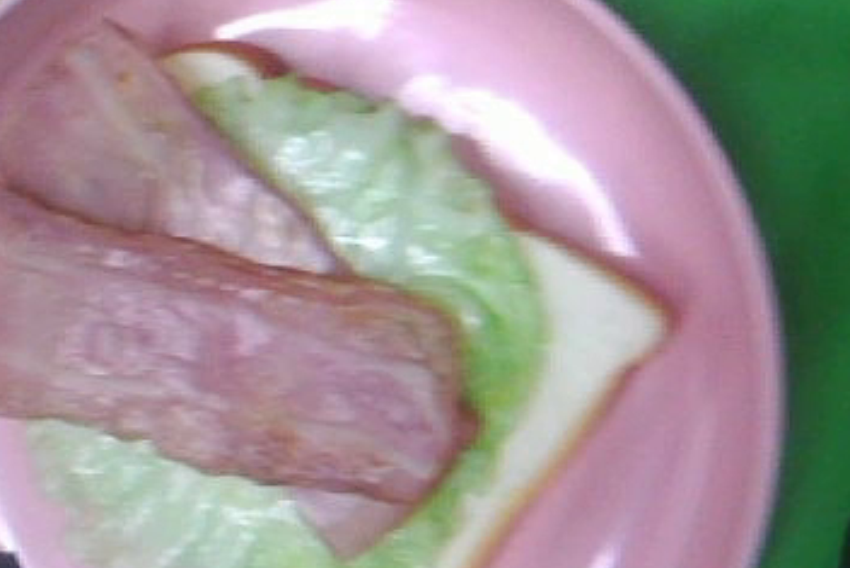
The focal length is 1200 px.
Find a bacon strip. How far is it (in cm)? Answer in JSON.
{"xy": [259, 371], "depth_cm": 25.0}
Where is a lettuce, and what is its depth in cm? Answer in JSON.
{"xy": [382, 182], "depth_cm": 24.7}
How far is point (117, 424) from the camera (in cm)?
25.8
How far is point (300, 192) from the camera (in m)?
0.25
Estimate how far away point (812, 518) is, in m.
0.26
